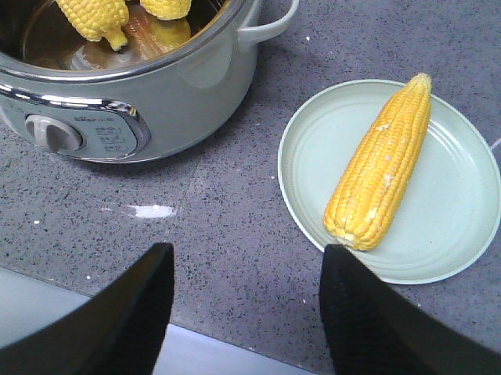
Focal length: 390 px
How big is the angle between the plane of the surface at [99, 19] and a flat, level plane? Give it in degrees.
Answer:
54
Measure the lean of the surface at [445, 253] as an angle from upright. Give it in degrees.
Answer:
57
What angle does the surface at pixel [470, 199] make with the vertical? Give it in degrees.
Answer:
60
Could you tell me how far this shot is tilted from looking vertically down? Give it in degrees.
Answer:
23
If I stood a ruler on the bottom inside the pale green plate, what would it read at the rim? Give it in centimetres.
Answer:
2.0
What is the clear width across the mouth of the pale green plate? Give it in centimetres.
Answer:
18.8
